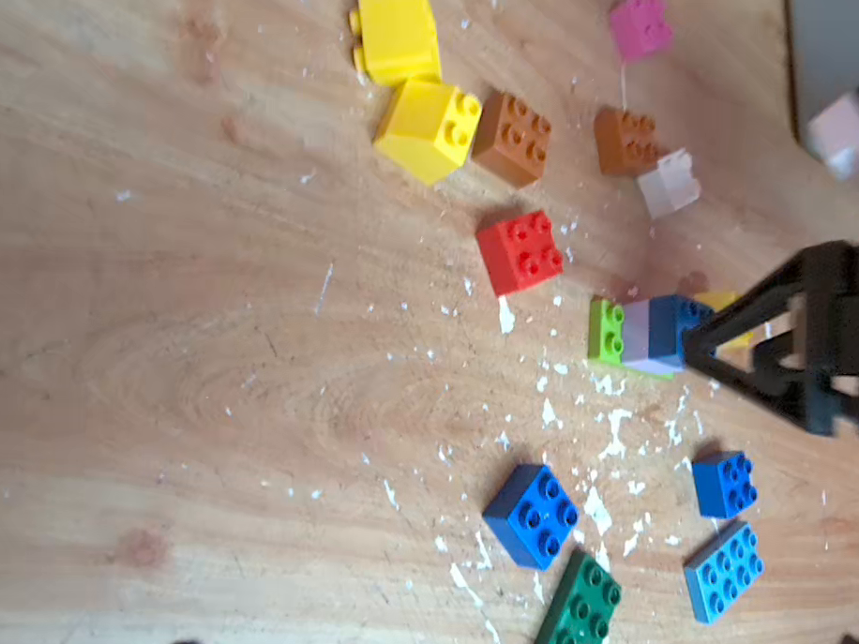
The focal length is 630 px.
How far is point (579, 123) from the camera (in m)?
0.37
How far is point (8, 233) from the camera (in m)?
0.19
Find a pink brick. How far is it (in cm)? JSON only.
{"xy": [640, 29], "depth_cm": 39.6}
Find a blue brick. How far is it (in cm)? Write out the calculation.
Pixel: (534, 513)
Edge pixels: (506, 551), (558, 482)
Size in the image = √((558 − 506)² + (551 − 482)²) = 86 px
Real size ≈ 3.7 cm
Distance = focal length × real size / size in the image = 630 × 3.7 / 86 = 27.1 cm
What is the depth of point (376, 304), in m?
0.27
